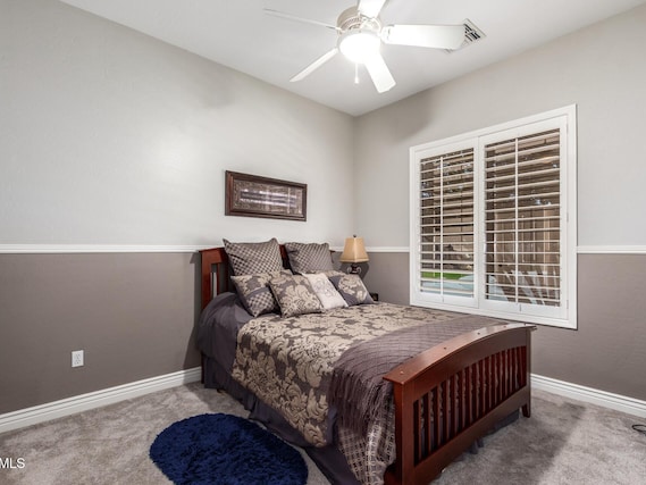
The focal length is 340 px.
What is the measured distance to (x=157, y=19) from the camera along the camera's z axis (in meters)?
2.63

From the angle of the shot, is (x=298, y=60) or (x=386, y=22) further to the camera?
(x=298, y=60)

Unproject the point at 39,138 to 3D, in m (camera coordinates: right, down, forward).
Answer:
(-1.97, -0.73, 2.29)

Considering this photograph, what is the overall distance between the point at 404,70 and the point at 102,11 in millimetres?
2651

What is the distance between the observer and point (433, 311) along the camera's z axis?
9.79 feet

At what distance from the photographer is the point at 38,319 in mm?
2273

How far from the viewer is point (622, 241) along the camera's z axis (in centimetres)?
266

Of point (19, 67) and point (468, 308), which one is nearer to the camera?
point (19, 67)

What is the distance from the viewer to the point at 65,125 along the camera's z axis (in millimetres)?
2397

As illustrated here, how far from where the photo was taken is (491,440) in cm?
218

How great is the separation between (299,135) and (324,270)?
5.33ft

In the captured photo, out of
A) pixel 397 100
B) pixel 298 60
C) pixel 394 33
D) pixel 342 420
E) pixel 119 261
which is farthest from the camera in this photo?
pixel 397 100

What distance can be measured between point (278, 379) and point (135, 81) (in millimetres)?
2592

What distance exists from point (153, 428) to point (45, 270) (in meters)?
1.32

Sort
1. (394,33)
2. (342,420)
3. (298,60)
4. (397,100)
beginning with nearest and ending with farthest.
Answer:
(342,420) < (394,33) < (298,60) < (397,100)

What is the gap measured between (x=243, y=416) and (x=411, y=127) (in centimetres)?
340

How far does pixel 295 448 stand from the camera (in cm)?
202

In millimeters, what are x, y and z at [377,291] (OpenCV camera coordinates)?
(669, 606, 4282)

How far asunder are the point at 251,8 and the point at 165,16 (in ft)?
2.27

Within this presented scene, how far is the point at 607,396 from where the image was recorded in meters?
2.68

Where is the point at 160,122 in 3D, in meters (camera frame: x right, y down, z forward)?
(-1.39, -1.03, 2.87)

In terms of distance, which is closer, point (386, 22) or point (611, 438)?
point (611, 438)

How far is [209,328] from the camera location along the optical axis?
2.81m
